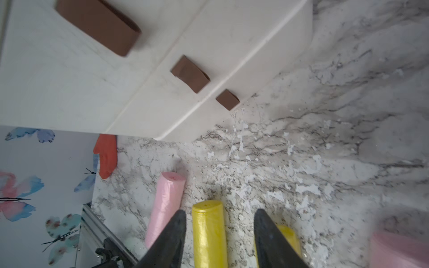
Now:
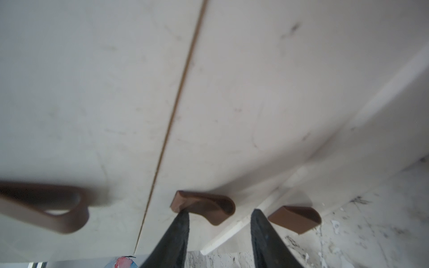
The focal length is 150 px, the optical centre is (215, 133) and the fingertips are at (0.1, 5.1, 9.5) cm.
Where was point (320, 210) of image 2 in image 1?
[238, 100]
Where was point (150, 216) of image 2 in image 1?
[155, 76]
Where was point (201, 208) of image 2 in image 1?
[191, 74]
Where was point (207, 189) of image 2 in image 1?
[199, 61]
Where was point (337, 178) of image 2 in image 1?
[252, 74]
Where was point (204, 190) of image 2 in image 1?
[197, 61]
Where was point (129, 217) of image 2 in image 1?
[142, 69]
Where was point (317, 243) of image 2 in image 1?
[232, 121]
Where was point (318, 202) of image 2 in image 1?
[240, 92]
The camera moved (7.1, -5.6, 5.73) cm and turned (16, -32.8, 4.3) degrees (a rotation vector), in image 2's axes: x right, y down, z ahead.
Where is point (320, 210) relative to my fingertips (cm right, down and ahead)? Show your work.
Same point in image 1: (238, 100)
Lens distortion: small, but non-square pixels can throw off triangulation
Estimated depth ≈ 12.7 cm
Right of the camera ≈ 8.9 cm
Down from the camera ≈ 6.1 cm
From the fingertips = (right, down, depth) − fingertips = (8.9, 6.1, 12.7) − (0.1, 5.1, 9.5) = (8.8, 1.0, 3.2) cm
Would closing now pinch that exact spot? no
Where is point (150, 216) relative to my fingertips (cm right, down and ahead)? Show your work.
Same point in image 1: (155, 76)
Lens distortion: small
Without the rotation = (155, 76) rotated by (-16, 32.8, -4.3) degrees = (243, 124)
Disparity in x = 243 − 150 = 93 px
Pixels from centre = 243 − 215 = 28 px
Depth = (focal length × move right − pixels from centre × move ahead) ÷ disparity = (150 × 7.1 − 28 × 5.73) ÷ 93 = (1065 − 160.44) ÷ 93 = 904.56 ÷ 93 = 9.7 cm
Right of the camera ≈ -4.2 cm
Down from the camera ≈ 5.0 cm
From the fingertips = (right, down, depth) − fingertips = (-4.2, 5.0, 9.7) − (0.1, 5.1, 9.5) = (-4.3, -0.1, 0.2) cm
Would closing now pinch that exact spot? maybe
